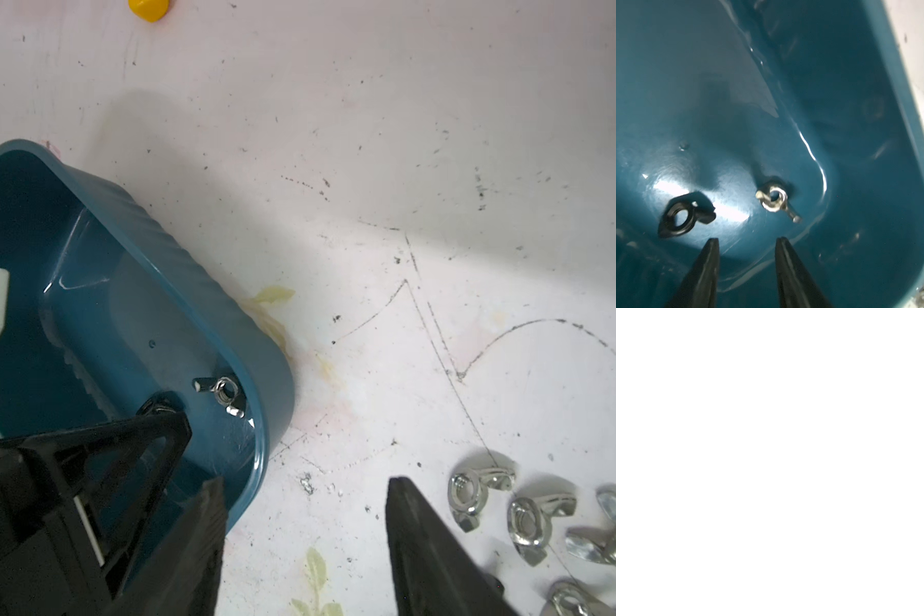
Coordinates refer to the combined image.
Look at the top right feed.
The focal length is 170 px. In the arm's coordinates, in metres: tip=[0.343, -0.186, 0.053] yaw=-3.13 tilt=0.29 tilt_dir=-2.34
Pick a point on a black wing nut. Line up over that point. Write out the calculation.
Black wing nut: pixel (683, 218)
Spot straight below the gripper: (738, 210)
Error right in the image ≈ -0.038 m
Error up in the image ≈ -0.001 m
Image right, in the arm's axes = (cos(yaw), sin(yaw)) = (cos(-3.13), sin(-3.13)) = (-1.000, -0.012)
Image up, in the arm's axes = (-sin(yaw), cos(yaw)) = (0.012, -1.000)
Move = error right × image right + error up × image up = -0.038 × (-1.000, -0.012) + (-0.001) × (0.012, -1.000) = (0.038, 0.001) m
New position = tip + move = (0.343, -0.186) + (0.038, 0.001) = (0.381, -0.185) m
Distance to move = √(0.038² + 0.001²) = 0.038 m
Lined up to begin with (within 0.02 m)? 0.038 ≥ 0.02, so no
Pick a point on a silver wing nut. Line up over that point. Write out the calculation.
Silver wing nut: pixel (775, 200)
Spot straight below the gripper: (738, 210)
Error right in the image ≈ 0.028 m
Error up in the image ≈ 0.007 m
Image right, in the arm's axes = (cos(yaw), sin(yaw)) = (cos(-3.13), sin(-3.13)) = (-1.000, -0.012)
Image up, in the arm's axes = (-sin(yaw), cos(yaw)) = (0.012, -1.000)
Move = error right × image right + error up × image up = 0.028 × (-1.000, -0.012) + 0.007 × (0.012, -1.000) = (-0.028, -0.007) m
New position = tip + move = (0.343, -0.186) + (-0.028, -0.007) = (0.315, -0.193) m
Distance to move = √((-0.028)² + (-0.007)²) = 0.029 m
Lined up to begin with (within 0.02 m)? 0.029 ≥ 0.02, so no
